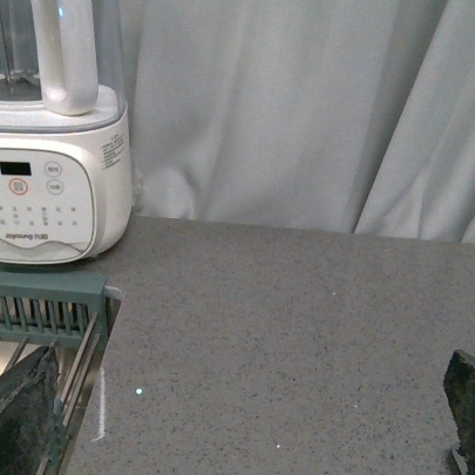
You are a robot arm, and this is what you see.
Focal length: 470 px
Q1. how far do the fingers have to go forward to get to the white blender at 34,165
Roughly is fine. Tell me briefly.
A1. 38 cm or so.

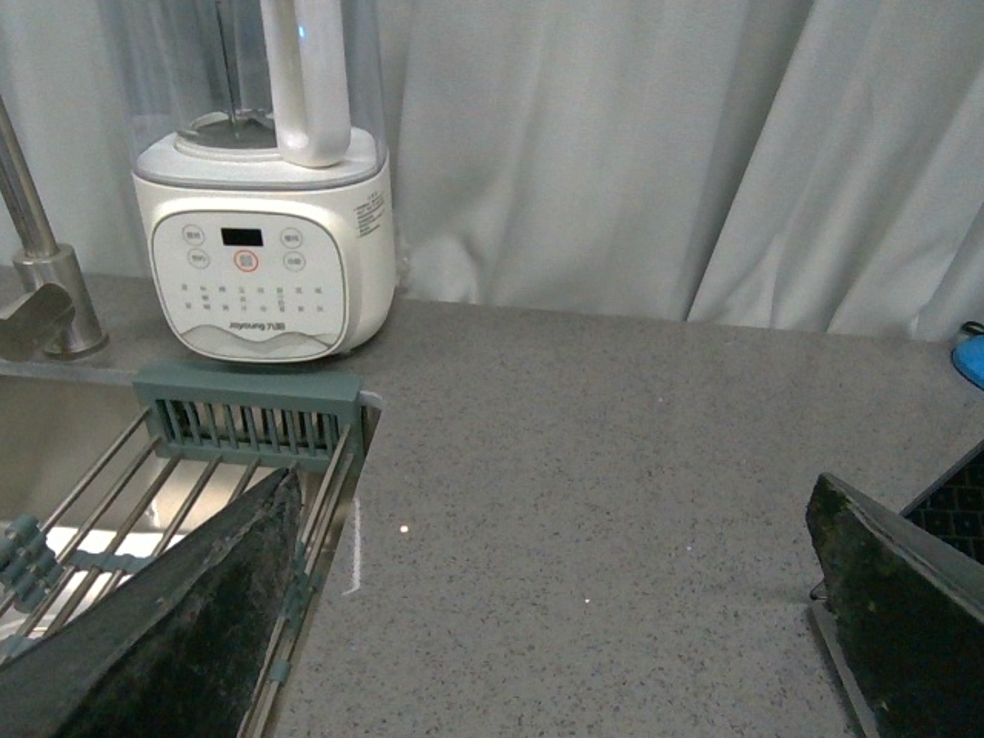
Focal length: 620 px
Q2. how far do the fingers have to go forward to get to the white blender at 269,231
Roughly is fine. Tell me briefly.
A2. 37 cm or so.

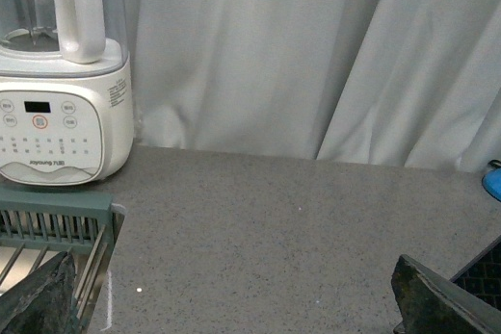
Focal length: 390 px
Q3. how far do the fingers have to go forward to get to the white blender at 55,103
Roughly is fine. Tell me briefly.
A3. 37 cm or so.

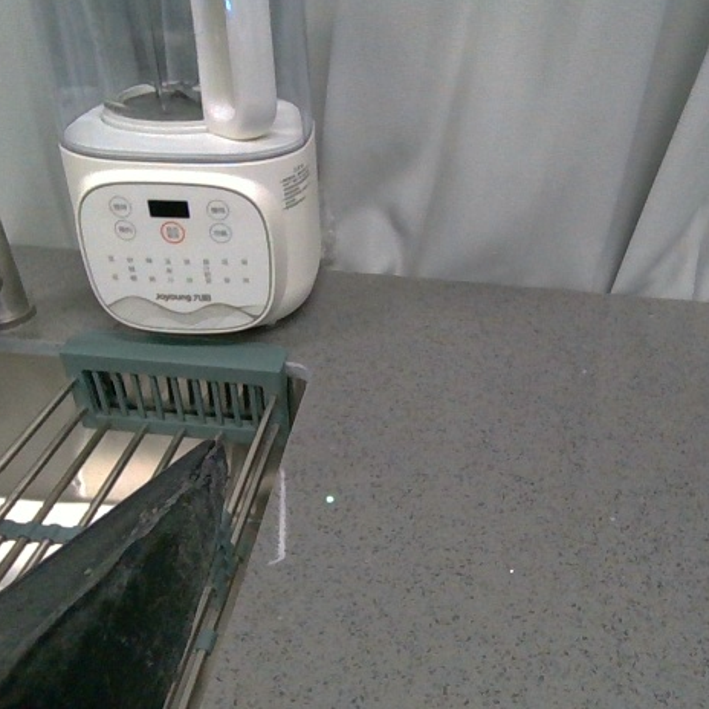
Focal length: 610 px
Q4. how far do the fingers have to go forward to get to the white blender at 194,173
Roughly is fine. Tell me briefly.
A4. 38 cm or so.

